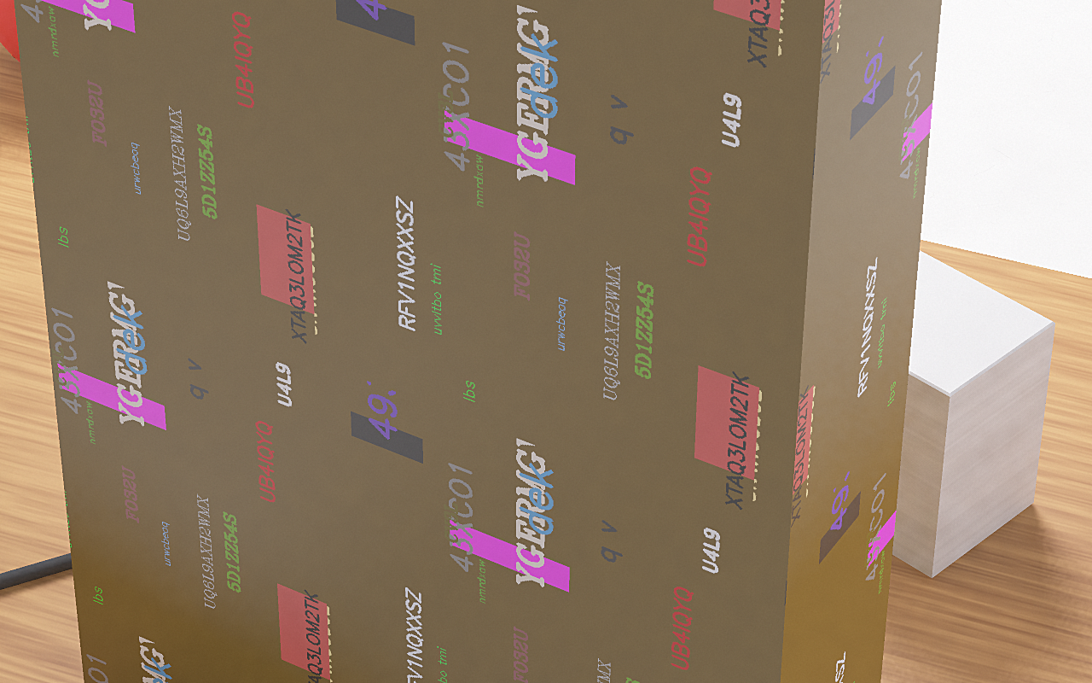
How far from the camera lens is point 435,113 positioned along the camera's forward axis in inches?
29.75

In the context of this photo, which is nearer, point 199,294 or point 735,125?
point 735,125

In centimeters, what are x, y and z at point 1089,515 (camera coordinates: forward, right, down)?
(100.9, 16.0, 5.1)

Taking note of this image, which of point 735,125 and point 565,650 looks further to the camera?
point 565,650

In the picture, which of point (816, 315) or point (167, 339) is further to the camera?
point (167, 339)

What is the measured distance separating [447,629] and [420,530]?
3.0cm

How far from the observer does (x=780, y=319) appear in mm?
734

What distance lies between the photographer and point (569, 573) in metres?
0.813

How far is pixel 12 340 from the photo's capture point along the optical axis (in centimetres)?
107.3

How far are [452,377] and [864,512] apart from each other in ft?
0.337

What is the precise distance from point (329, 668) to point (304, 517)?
4.8 centimetres

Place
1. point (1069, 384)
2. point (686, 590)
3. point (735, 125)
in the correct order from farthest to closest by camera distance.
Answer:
point (1069, 384) → point (686, 590) → point (735, 125)

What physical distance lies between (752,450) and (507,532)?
0.271 feet

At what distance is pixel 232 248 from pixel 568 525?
0.104m

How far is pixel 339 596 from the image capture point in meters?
0.863

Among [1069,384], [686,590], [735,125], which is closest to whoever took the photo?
[735,125]

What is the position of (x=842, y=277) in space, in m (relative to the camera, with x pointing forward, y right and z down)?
(0.743, 0.064, -0.014)

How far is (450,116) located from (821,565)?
13.8 cm

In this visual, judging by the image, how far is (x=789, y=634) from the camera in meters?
0.789

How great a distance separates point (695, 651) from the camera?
80.4 centimetres

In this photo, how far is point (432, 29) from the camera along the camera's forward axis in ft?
2.436

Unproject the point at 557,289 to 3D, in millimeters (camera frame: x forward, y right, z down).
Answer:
(765, 3, -12)

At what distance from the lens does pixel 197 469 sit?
86.6 centimetres
